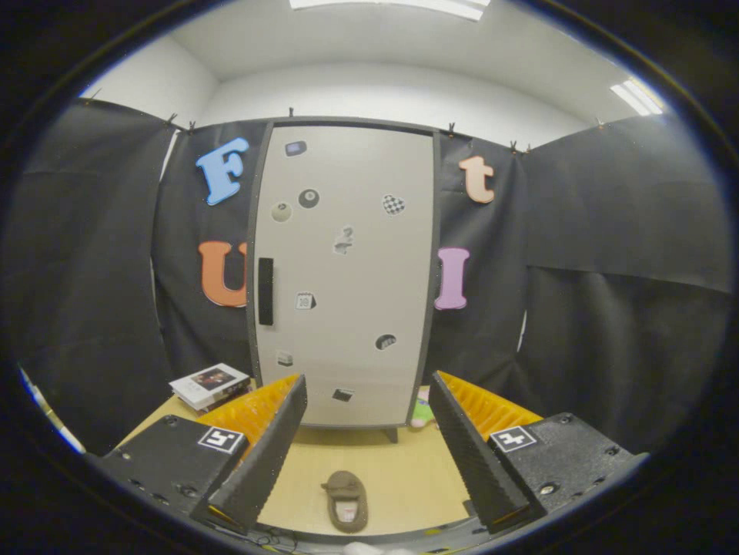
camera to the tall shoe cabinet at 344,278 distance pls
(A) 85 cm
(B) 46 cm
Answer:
B
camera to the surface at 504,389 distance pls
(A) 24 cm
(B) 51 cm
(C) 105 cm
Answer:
C
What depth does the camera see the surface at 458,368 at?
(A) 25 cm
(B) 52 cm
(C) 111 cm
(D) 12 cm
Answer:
C
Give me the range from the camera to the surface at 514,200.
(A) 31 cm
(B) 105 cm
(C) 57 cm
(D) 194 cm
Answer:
B
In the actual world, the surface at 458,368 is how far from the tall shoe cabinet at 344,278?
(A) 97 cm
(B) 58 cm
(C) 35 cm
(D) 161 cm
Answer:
A
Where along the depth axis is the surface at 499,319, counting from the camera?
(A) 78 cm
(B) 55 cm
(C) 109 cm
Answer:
C
